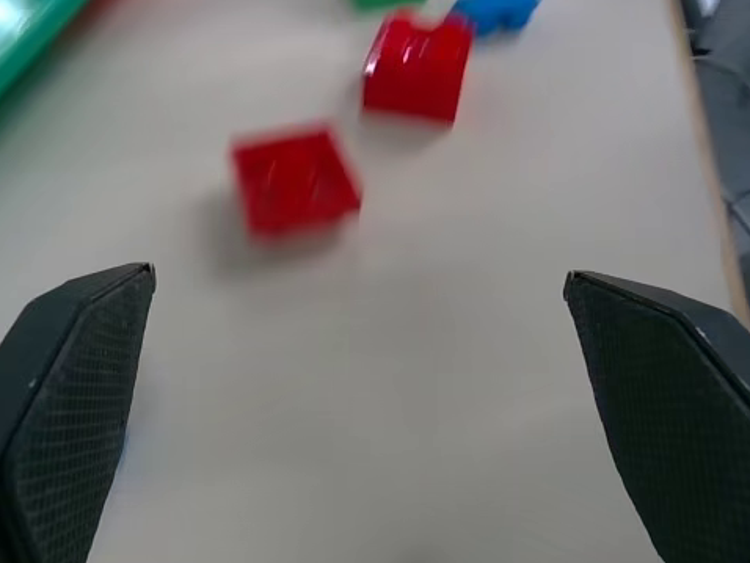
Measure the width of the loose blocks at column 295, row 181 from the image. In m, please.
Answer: 0.033
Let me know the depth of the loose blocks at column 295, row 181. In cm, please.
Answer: 17.5
